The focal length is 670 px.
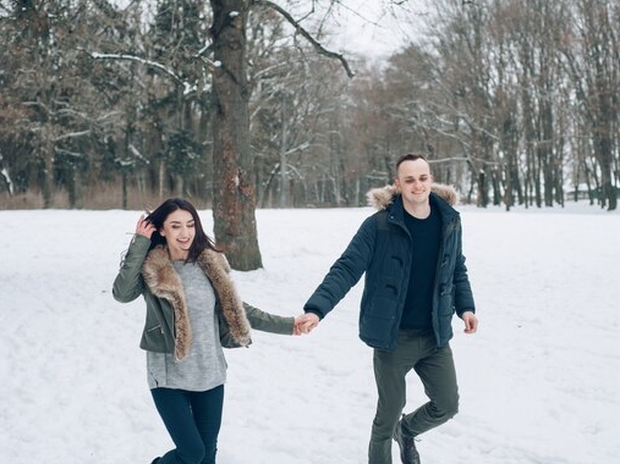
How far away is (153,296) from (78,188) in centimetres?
3745

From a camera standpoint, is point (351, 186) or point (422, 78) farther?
point (351, 186)

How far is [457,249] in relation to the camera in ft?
14.0

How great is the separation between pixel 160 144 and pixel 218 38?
2950 cm

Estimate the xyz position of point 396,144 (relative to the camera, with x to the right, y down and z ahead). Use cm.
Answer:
(679, -684, 5240)

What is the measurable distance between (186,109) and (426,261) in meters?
39.6

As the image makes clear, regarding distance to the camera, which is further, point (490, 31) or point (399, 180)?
point (490, 31)

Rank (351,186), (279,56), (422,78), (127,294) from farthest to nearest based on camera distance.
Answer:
(351,186) > (422,78) > (279,56) > (127,294)

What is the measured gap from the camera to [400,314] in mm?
3963

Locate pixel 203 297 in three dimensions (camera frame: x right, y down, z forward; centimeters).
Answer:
(-59, 36, 376)

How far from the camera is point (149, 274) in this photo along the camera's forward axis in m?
3.62

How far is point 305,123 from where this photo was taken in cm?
4771

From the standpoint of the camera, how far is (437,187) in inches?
169

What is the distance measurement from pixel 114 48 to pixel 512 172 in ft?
106

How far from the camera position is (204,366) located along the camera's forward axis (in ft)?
12.0

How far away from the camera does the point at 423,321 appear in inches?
159

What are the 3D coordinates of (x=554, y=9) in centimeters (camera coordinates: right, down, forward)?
(1414, -1290, 3844)

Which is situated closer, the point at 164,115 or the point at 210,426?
the point at 210,426

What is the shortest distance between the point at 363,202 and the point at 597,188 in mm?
22773

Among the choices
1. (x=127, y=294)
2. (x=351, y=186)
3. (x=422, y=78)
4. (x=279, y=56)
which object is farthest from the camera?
(x=351, y=186)

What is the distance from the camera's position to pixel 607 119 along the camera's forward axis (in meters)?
36.6

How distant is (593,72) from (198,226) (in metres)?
39.4

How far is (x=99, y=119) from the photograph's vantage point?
3458 centimetres
